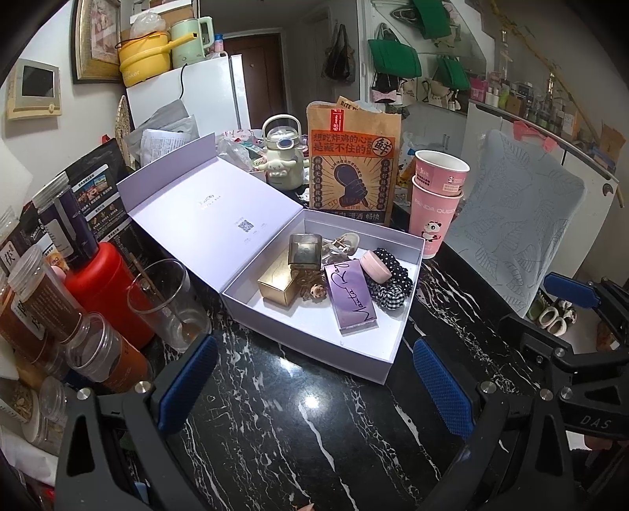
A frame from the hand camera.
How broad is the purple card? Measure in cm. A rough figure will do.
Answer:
5 cm.
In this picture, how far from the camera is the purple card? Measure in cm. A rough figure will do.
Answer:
31 cm.
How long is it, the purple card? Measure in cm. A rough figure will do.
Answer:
9 cm.
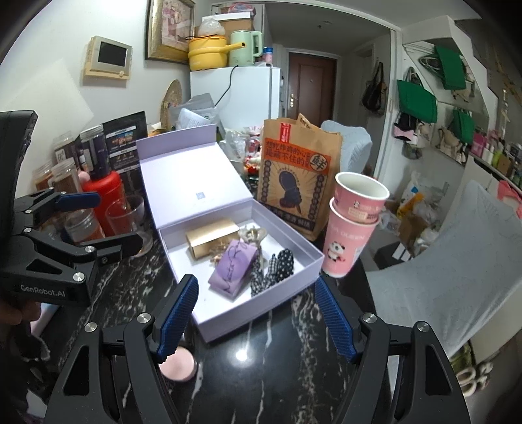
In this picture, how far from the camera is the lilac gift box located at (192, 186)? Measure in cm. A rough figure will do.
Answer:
43 cm.
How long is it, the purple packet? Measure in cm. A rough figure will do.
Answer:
9 cm.
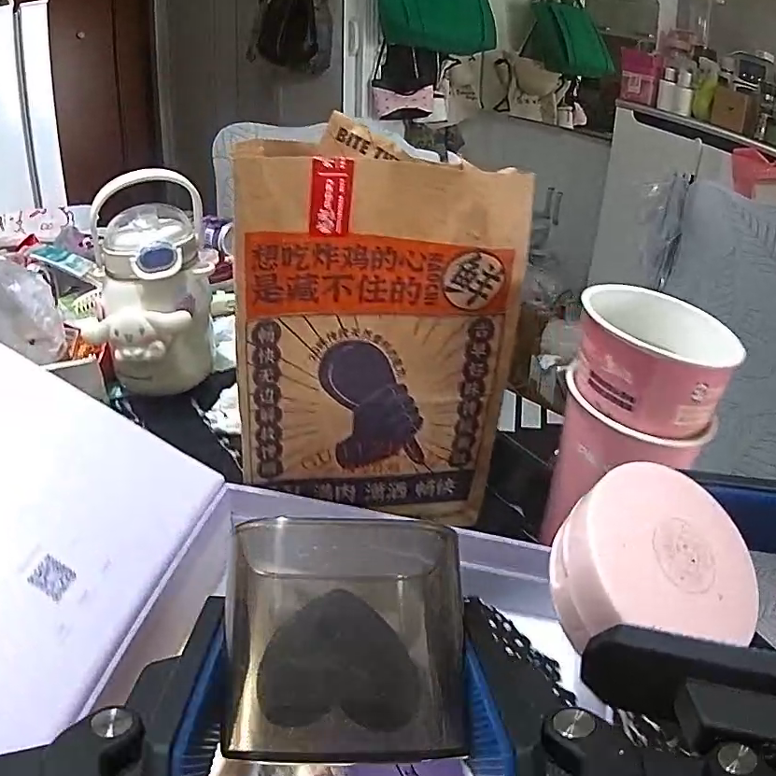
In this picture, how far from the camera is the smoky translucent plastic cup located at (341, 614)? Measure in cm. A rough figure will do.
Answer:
9 cm.
